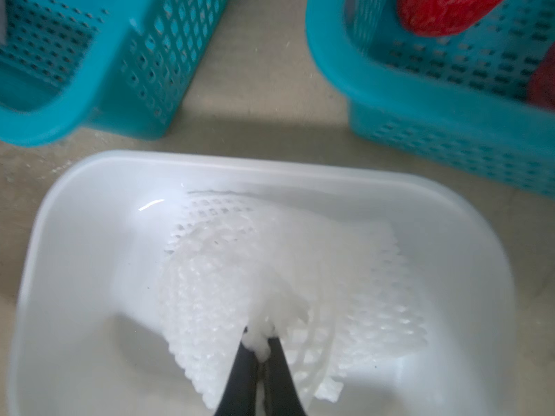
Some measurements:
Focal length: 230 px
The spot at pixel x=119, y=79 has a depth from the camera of 10.9 cm.
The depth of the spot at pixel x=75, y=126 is 8.8 cm.
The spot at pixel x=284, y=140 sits 18.9 cm from the camera.
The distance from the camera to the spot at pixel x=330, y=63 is 8.3 cm.
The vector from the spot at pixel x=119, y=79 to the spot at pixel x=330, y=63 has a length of 10.2 cm.
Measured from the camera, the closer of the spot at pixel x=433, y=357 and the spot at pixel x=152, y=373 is the spot at pixel x=433, y=357.
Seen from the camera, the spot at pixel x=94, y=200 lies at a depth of 14.3 cm.
